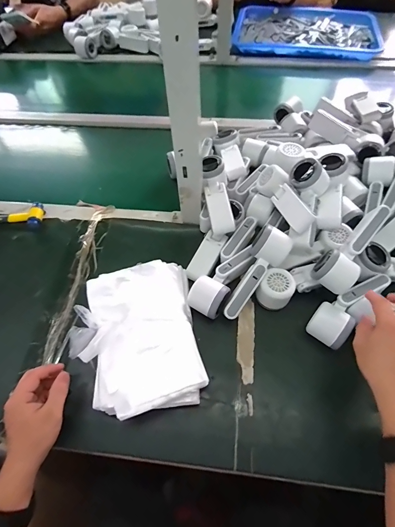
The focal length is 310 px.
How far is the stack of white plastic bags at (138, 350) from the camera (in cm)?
48.1
